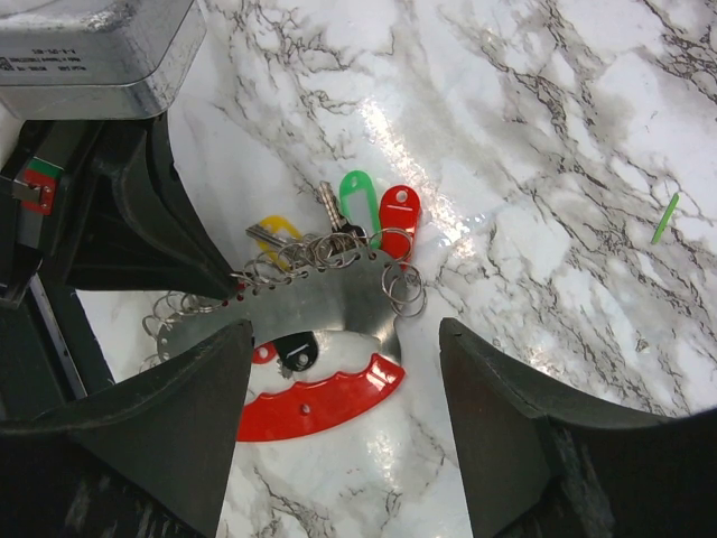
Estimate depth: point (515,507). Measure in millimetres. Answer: 76 millimetres
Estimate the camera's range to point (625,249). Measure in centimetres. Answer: 22.2 centimetres
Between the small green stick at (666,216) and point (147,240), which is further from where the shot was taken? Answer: the small green stick at (666,216)
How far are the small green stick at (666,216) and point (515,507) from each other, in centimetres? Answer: 20.4 centimetres
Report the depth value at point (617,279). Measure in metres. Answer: 0.222 metres
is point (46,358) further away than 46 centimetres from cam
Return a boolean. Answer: false
